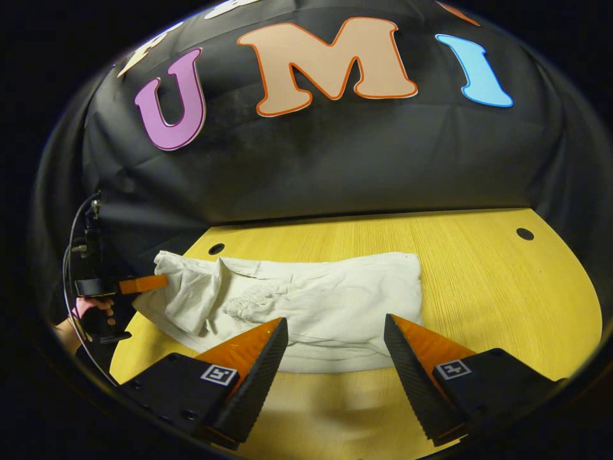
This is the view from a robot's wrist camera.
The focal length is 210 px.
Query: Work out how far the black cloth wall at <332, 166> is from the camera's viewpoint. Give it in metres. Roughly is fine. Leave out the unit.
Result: 0.45
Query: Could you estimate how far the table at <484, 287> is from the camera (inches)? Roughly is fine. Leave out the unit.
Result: 10
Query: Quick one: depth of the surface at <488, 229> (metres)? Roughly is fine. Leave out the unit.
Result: 0.36
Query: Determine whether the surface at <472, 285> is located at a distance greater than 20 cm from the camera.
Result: yes
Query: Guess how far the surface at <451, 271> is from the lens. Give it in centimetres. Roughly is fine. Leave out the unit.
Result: 31
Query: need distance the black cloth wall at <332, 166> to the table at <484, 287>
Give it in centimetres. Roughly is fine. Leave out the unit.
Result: 43
